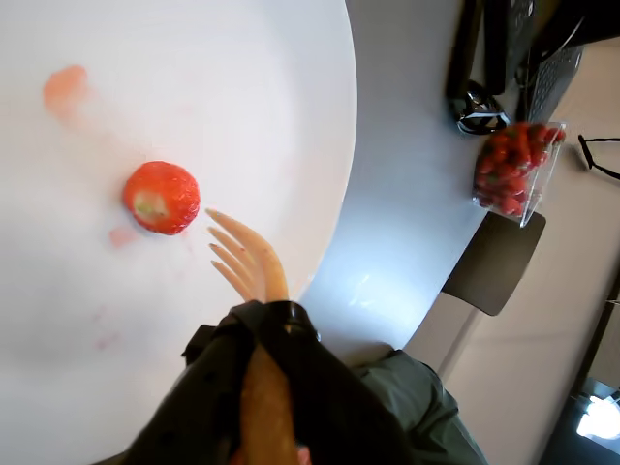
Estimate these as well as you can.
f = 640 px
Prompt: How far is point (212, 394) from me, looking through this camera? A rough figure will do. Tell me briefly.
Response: 10 cm or so.

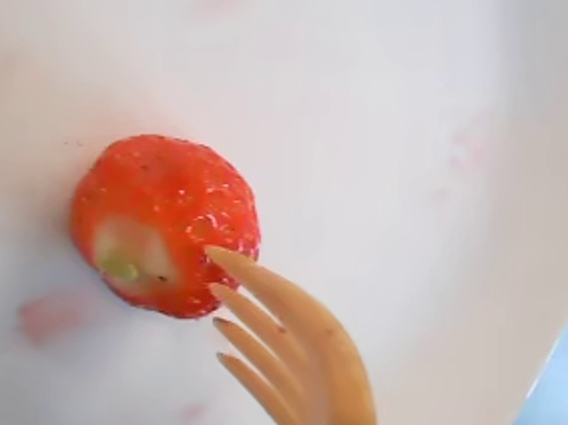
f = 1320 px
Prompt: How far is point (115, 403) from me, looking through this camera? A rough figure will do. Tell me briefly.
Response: 24 cm or so.

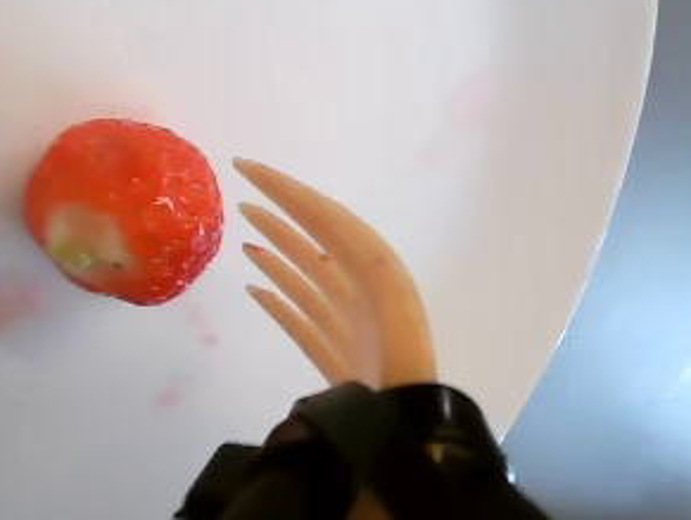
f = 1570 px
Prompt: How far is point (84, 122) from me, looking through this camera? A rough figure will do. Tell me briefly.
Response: 22 cm or so.

